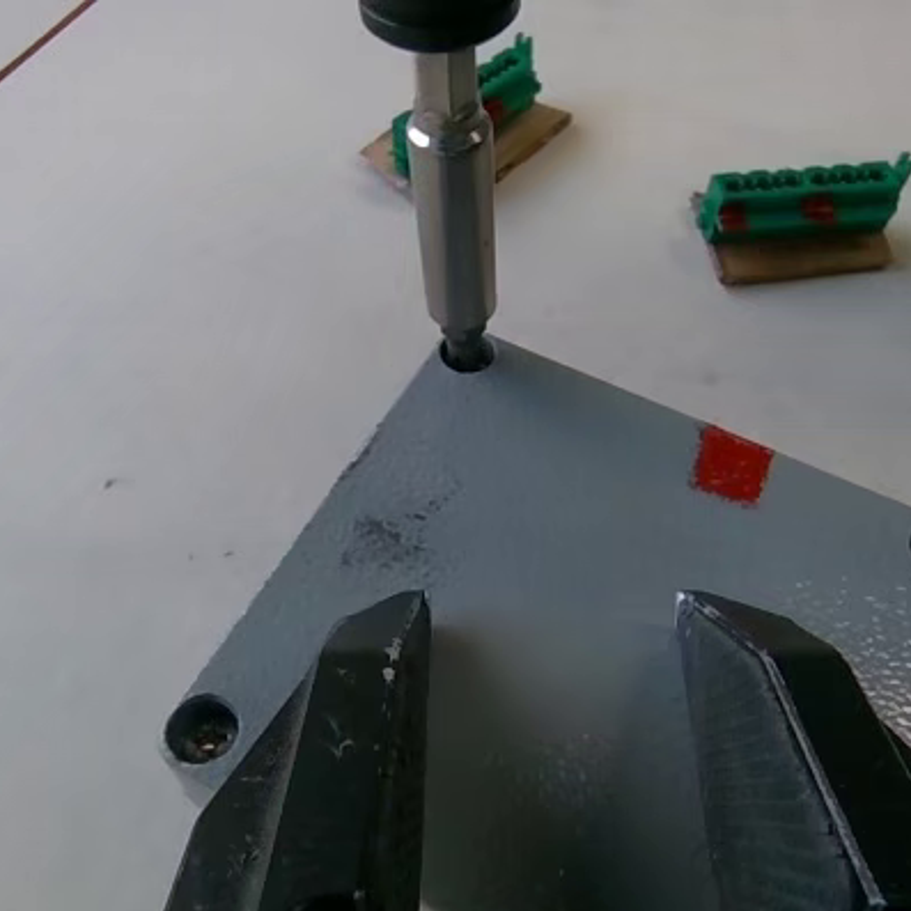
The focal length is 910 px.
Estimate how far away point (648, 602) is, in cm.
10.5
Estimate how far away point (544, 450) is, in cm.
11.8
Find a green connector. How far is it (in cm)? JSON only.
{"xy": [841, 196], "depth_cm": 20.5}
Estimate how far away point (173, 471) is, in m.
0.179
